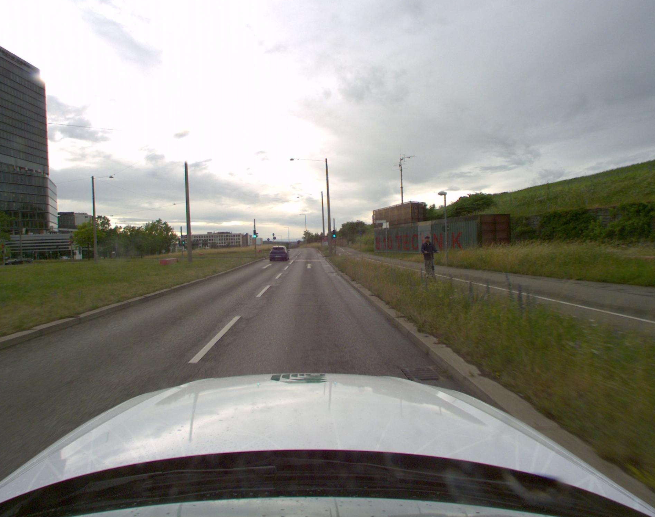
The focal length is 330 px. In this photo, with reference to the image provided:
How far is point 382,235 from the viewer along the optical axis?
4103 cm

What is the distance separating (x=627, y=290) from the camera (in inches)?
387

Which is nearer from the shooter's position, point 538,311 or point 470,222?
point 538,311

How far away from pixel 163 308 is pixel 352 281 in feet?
24.8

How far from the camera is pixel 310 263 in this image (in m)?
26.8

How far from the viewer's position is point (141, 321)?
257 inches

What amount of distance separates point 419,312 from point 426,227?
87.6ft

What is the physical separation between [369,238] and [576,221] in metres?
34.3

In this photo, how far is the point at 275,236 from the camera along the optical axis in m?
67.6

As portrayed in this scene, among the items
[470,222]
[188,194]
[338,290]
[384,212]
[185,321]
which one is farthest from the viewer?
[384,212]

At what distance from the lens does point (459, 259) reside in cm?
1817

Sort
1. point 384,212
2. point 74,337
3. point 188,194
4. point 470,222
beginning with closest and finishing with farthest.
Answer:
point 74,337
point 470,222
point 188,194
point 384,212

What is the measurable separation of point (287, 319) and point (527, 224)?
26.2 meters

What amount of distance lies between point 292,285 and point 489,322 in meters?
8.93

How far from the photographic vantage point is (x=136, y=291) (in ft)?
31.8

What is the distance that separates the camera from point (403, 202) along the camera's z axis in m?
36.0

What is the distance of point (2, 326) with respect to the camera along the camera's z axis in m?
5.39

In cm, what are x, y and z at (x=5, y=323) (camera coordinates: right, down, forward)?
(-591, 118, 558)

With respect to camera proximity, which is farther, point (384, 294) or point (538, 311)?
point (384, 294)

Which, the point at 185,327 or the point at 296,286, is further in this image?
the point at 296,286

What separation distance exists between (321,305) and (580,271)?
31.7ft

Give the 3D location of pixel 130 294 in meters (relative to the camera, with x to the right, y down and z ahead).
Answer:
(-5.81, 1.05, 9.32)

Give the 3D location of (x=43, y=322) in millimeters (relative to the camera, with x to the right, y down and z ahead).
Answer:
(-5353, 1197, 5800)
